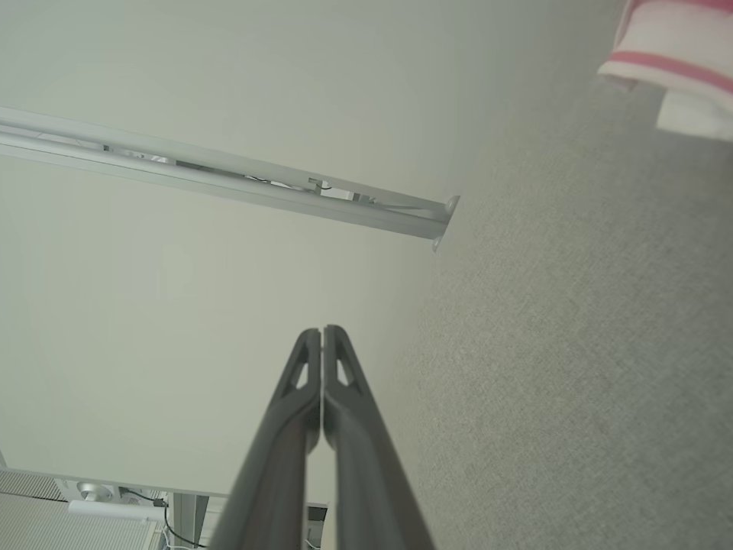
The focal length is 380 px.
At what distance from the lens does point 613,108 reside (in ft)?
0.674

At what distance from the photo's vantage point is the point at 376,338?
32.56 inches

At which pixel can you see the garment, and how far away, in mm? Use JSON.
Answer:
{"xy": [718, 61], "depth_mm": 115}

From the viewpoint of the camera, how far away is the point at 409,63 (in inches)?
22.47

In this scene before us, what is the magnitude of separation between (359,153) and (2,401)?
0.982 metres

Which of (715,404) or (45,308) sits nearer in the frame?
(715,404)

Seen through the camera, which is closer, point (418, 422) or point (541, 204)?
point (541, 204)

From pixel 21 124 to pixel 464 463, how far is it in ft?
2.389

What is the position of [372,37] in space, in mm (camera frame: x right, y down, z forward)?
(9, -344, 543)

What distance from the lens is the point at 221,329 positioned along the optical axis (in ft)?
2.450

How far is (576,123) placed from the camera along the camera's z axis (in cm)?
23.1

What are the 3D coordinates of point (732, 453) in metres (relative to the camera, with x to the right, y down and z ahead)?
(0.115, 0.056, 0.127)

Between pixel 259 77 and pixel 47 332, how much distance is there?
2.169ft

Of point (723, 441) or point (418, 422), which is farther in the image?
point (418, 422)

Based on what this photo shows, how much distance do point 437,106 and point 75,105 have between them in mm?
560

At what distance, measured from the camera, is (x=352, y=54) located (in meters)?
0.551

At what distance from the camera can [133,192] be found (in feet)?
1.905

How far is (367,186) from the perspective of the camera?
0.656m
